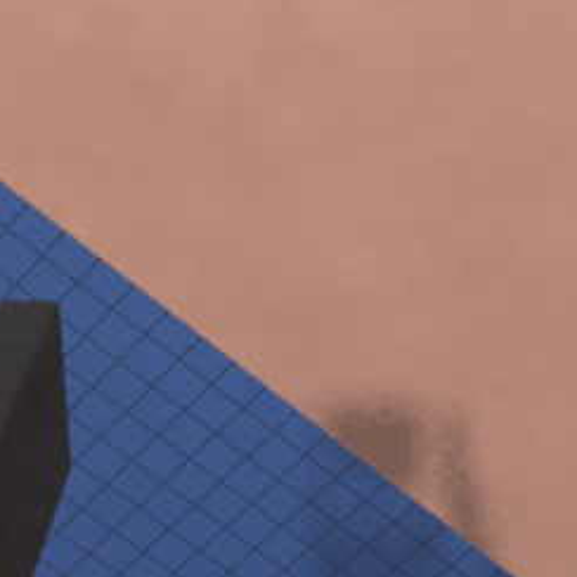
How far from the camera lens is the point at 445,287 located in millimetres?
495

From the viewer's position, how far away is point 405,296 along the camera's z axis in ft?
1.63

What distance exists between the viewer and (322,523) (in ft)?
4.55

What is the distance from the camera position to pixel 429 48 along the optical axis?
43.9cm

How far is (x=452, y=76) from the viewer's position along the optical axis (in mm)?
445

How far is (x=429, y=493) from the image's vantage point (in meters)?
0.55

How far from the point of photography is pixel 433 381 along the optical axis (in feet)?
1.71
